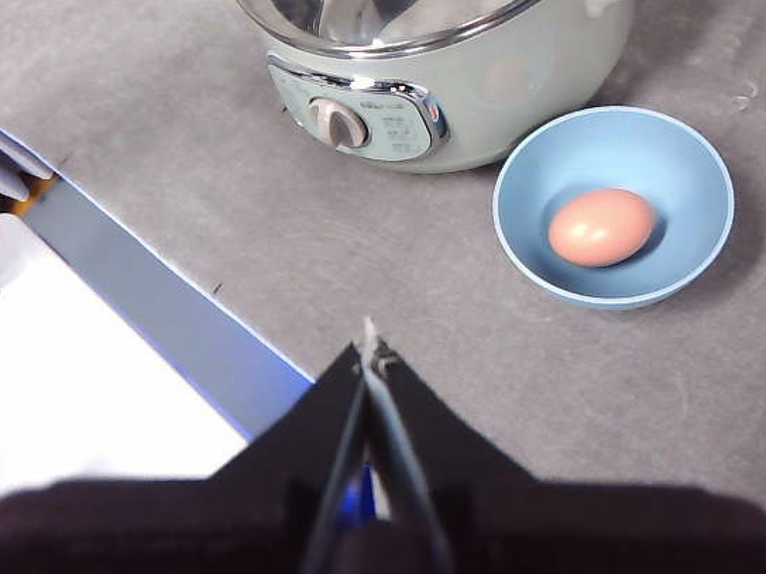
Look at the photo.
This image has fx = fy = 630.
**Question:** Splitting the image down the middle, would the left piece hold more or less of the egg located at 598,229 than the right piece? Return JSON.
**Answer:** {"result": "less"}

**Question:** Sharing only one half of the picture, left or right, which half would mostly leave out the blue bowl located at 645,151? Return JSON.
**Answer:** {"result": "left"}

